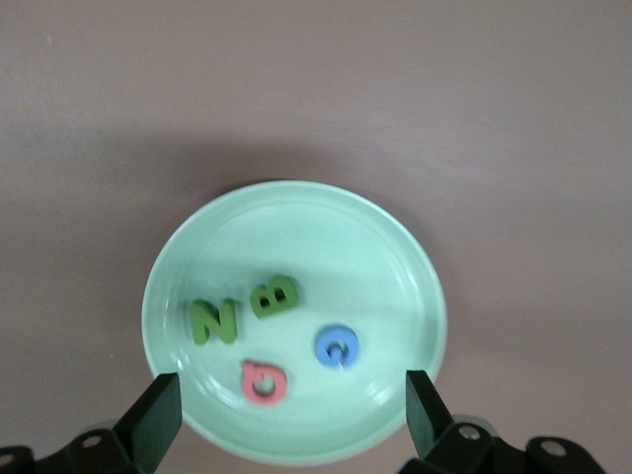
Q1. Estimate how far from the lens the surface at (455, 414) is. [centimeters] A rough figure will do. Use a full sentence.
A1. Relative to the camera, the surface at (455, 414) sits at a depth of 29cm.

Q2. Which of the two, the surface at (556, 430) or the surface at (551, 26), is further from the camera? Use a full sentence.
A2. Seen from the camera, of the surface at (556, 430) and the surface at (551, 26) the further one is the surface at (556, 430).

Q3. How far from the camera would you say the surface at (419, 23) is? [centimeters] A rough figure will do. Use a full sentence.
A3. The surface at (419, 23) sits 23cm from the camera.

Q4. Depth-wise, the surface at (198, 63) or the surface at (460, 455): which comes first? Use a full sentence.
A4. Comparing the surface at (198, 63) and the surface at (460, 455), the smaller distance from the camera belongs to the surface at (460, 455).

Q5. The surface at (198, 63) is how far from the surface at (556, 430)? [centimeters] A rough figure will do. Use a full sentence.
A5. The straight-line distance between the surface at (556, 430) and the surface at (198, 63) is 37cm.

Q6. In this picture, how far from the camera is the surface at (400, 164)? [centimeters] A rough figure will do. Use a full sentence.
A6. The camera sees the surface at (400, 164) at a depth of 25cm.

